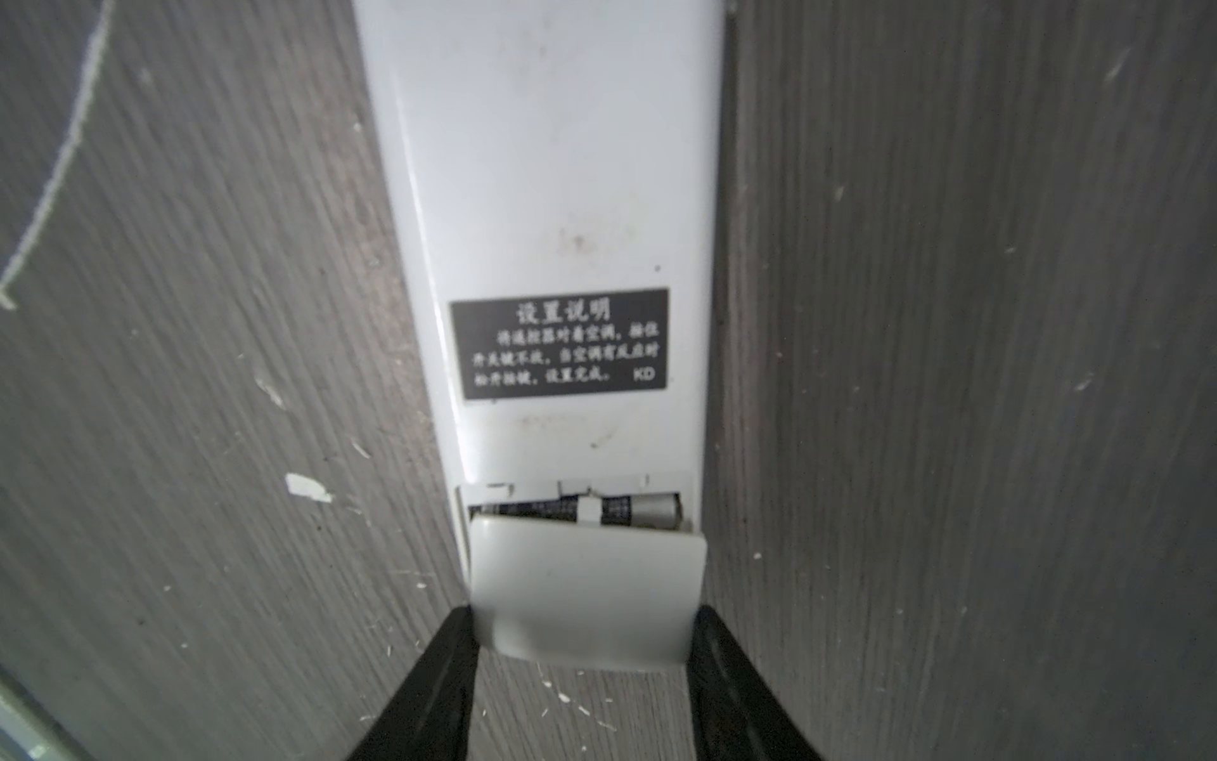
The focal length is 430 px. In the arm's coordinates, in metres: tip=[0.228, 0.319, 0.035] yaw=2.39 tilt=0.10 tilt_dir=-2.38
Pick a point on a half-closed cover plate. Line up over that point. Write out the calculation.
Half-closed cover plate: at (587, 579)
Spot straight below the gripper: (578, 629)
Gap right in the image ≈ 0.002 m
Gap up in the image ≈ 0.018 m
Image right, in the arm's axes = (cos(yaw), sin(yaw)) = (cos(2.39), sin(2.39)) = (-0.731, 0.683)
Image up, in the arm's axes = (-sin(yaw), cos(yaw)) = (-0.683, -0.731)
Move = gap right × image right + gap up × image up = 0.002 × (-0.731, 0.683) + 0.018 × (-0.683, -0.731) = (-0.014, -0.012) m
New position = tip + move = (0.228, 0.319) + (-0.014, -0.012) = (0.214, 0.307) m
Distance to move = √((-0.014)² + (-0.012)²) = 0.018 m
Lined up to begin with (within 0.02 m)? 0.018 < 0.02, so yes
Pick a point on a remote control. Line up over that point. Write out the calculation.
Remote control: at (547, 165)
Spot straight below the gripper: (578, 629)
Gap right in the image ≈ -0.005 m
Gap up in the image ≈ 0.087 m
Image right, in the arm's axes = (cos(yaw), sin(yaw)) = (cos(2.39), sin(2.39)) = (-0.731, 0.683)
Image up, in the arm's axes = (-sin(yaw), cos(yaw)) = (-0.683, -0.731)
Move = gap right × image right + gap up × image up = -0.005 × (-0.731, 0.683) + 0.087 × (-0.683, -0.731) = (-0.056, -0.067) m
New position = tip + move = (0.228, 0.319) + (-0.056, -0.067) = (0.172, 0.252) m
Distance to move = √((-0.056)² + (-0.067)²) = 0.087 m
Lined up to begin with (within 0.02 m)? 0.087 ≥ 0.02, so no
